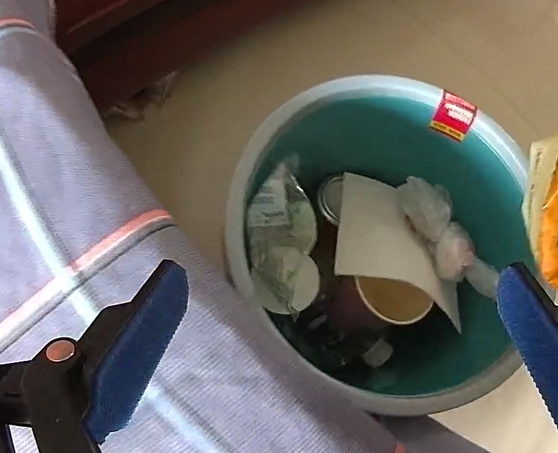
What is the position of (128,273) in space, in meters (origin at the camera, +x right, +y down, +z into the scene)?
(-0.062, 0.021, 0.162)

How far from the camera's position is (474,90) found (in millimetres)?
832

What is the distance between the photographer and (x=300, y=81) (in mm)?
779

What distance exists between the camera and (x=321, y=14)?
33.07 inches

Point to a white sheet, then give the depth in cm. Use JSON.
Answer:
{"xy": [386, 238], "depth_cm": 31.9}

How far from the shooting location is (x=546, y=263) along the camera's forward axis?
14.2 centimetres

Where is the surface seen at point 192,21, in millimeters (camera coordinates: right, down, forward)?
(-132, -284, 528)

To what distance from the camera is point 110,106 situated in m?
0.582

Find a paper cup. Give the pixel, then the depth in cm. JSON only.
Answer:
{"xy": [396, 302], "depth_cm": 29.5}

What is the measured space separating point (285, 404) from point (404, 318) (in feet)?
0.540

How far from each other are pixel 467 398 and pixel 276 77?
0.696m

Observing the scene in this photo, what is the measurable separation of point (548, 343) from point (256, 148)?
0.662ft

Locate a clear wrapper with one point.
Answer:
[278, 224]

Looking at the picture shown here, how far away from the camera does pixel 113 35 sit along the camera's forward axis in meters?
0.449

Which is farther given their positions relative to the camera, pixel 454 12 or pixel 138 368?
pixel 454 12

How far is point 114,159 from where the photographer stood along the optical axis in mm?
184

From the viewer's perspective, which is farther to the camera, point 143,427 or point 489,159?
point 489,159

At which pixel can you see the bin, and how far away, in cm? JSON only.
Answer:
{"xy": [239, 201], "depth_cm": 23.6}

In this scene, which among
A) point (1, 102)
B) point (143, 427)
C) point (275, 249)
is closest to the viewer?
point (143, 427)

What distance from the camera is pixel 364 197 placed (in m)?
0.354

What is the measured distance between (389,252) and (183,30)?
1.421ft
